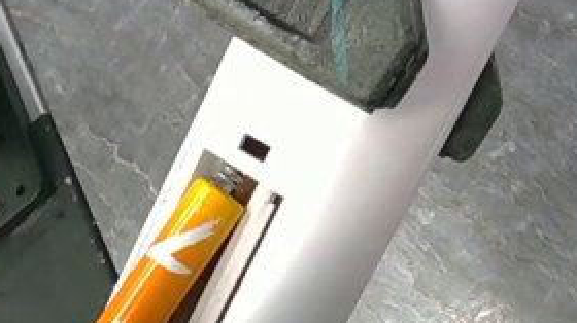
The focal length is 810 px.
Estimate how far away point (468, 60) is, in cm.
12.3
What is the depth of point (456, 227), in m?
0.318
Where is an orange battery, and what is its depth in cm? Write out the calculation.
Pixel: (202, 219)
Edges: (134, 265), (183, 299)
Size in pixels = sqrt((183 - 134)^2 + (299 - 265)^2) = 60 px
True size: about 1.1 cm
Depth = focal length * true size / size in pixels = 810 * 1.1 / 60 = 14.9 cm
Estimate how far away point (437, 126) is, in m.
0.126
